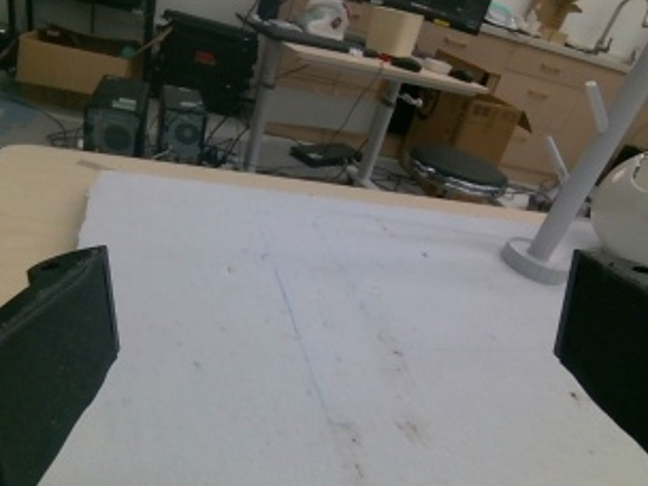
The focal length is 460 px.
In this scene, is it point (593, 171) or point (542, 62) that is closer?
point (593, 171)

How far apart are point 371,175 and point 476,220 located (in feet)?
6.51

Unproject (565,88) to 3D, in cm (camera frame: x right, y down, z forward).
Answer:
(148.1, -95.1, 293.8)

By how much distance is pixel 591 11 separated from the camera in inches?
123.85

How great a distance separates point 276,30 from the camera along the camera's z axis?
1.47 metres

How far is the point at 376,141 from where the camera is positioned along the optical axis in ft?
7.03

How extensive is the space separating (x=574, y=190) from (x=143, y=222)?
1.148 feet

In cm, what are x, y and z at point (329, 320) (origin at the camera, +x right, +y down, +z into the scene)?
(0.3, 4.9, 29.3)

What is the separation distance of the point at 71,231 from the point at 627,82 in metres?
0.43

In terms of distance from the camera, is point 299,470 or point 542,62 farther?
point 542,62

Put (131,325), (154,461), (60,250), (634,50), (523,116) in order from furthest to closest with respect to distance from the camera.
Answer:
(634,50)
(523,116)
(60,250)
(131,325)
(154,461)

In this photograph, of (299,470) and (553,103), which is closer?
(299,470)

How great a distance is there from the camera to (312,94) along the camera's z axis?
194.0 centimetres

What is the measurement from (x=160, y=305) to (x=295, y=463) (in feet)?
0.39

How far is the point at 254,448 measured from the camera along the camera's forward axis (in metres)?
0.20

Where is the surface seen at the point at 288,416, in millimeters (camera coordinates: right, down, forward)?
(-17, 83, 222)

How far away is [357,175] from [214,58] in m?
1.09

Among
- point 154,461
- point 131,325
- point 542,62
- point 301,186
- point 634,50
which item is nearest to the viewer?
point 154,461

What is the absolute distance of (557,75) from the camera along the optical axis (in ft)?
9.46

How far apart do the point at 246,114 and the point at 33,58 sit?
3.673ft

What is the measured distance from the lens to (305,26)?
172.4cm

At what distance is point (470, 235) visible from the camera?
0.48 metres

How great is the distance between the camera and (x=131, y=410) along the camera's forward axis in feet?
0.66
